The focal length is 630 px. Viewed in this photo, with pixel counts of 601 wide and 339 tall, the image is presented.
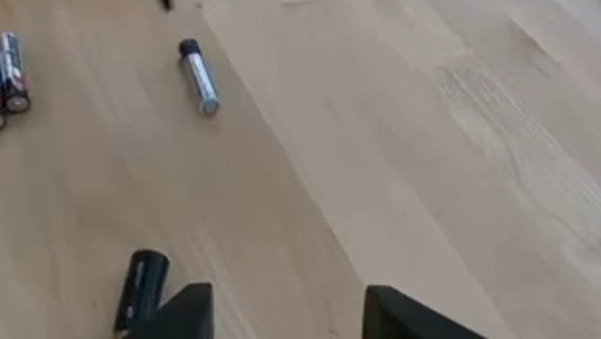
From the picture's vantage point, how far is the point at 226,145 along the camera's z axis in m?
0.268

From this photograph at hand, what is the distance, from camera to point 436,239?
260 mm

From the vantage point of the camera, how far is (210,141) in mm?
267

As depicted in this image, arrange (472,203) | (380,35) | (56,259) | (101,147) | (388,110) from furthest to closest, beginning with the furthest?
(380,35), (388,110), (472,203), (101,147), (56,259)

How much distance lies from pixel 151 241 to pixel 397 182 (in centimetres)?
11.1

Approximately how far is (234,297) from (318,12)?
18.9 cm

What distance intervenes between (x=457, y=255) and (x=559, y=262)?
0.045 meters

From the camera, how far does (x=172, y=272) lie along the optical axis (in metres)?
0.220

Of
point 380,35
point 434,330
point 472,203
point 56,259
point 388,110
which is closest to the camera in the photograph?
point 434,330

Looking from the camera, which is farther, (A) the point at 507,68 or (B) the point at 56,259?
(A) the point at 507,68

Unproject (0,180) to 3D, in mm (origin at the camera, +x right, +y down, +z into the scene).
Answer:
(-114, 4, 229)

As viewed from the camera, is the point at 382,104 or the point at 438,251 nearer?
the point at 438,251

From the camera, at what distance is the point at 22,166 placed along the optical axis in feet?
0.772

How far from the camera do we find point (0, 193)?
0.225 meters

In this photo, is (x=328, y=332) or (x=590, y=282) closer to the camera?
(x=328, y=332)

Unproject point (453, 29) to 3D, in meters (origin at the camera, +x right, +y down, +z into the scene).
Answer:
(0.085, -0.079, 0.370)

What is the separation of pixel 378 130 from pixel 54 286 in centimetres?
16.1

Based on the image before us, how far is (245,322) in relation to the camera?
0.214 m

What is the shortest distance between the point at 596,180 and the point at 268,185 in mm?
159

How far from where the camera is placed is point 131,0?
1.054 feet

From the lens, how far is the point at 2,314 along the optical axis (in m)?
0.194

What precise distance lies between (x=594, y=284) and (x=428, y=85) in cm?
12.2

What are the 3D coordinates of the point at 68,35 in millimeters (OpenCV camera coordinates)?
(-111, -64, 293)
